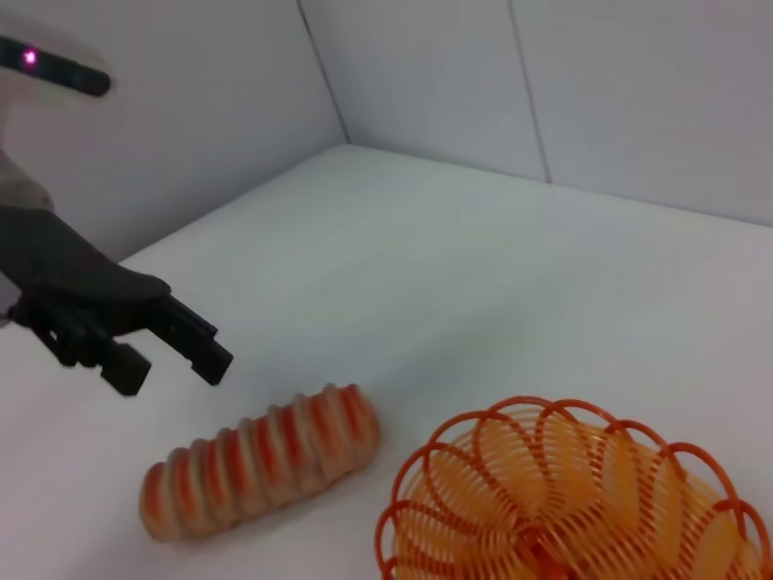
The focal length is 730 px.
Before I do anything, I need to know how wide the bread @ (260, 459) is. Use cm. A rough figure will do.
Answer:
6 cm
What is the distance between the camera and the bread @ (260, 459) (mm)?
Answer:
405 mm
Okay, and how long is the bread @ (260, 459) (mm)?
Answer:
141 mm
